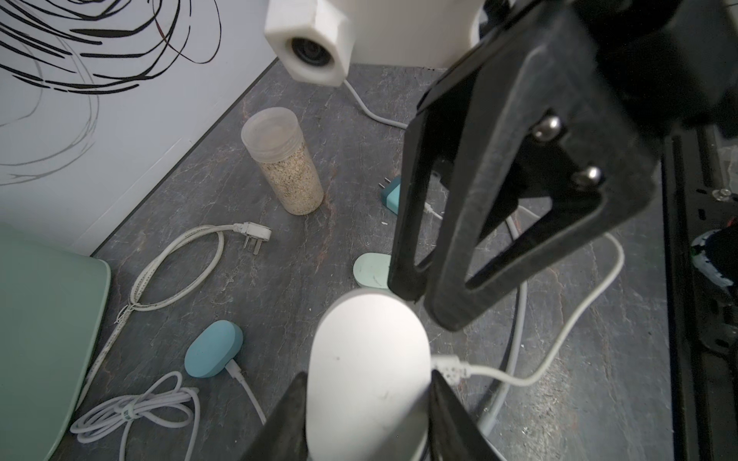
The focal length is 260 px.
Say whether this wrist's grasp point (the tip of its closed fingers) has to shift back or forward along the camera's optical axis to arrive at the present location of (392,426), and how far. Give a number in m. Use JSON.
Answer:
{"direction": "back", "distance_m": 0.017}

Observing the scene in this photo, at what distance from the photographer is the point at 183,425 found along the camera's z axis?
0.830 feet

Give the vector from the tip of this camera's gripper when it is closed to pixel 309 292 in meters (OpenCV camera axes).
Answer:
(-0.073, 0.020, 0.229)

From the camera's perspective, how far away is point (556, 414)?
24.2 centimetres

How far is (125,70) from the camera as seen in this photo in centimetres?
39.1

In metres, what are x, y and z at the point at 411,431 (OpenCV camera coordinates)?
(0.014, 0.057, 0.079)

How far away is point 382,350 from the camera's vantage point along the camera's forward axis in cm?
8.1

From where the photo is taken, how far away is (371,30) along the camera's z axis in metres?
0.11

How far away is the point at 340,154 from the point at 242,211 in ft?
0.58

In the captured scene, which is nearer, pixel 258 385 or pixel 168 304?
pixel 258 385

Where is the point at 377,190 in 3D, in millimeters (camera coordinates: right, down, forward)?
(15, -58, 385)

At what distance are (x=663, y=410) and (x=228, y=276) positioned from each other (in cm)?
47.9

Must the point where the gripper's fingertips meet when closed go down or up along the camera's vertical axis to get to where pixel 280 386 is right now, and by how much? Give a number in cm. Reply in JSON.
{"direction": "down", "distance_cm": 10.5}

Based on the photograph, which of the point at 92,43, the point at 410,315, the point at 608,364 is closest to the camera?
the point at 410,315

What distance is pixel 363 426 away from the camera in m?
0.08

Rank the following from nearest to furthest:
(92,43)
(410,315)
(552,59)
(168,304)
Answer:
1. (552,59)
2. (410,315)
3. (168,304)
4. (92,43)

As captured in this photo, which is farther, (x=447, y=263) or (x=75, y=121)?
(x=75, y=121)

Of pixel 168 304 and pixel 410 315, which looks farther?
pixel 168 304

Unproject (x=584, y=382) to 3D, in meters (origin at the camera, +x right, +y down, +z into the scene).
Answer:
(0.212, 0.137, 0.252)

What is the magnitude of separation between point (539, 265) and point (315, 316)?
268 mm

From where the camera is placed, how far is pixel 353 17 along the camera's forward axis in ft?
0.35

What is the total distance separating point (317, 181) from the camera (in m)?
0.36

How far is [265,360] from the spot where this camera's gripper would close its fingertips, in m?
0.24

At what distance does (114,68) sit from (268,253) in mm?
348

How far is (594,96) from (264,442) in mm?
119

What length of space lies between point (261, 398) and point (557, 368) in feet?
1.01

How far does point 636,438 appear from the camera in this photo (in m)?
0.23
